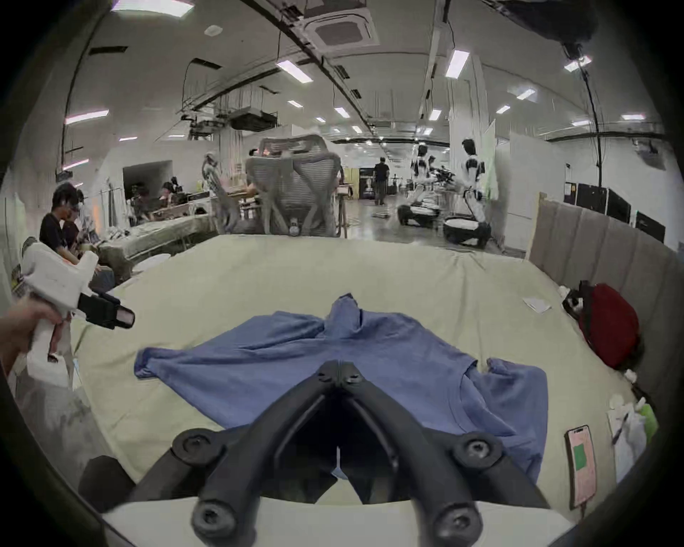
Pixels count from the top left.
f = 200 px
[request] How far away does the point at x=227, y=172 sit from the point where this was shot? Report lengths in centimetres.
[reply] Maybe 601.1 centimetres.
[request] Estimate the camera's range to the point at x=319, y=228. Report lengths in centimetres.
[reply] 123.4 centimetres from the camera.
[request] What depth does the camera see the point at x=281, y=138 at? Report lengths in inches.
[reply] Looks like 32.3 inches.
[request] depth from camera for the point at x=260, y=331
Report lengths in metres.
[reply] Roughly 0.406 metres from the viewpoint.
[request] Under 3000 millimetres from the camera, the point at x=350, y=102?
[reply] no
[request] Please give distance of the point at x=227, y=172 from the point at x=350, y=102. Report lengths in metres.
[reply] My estimate is 4.943 metres.
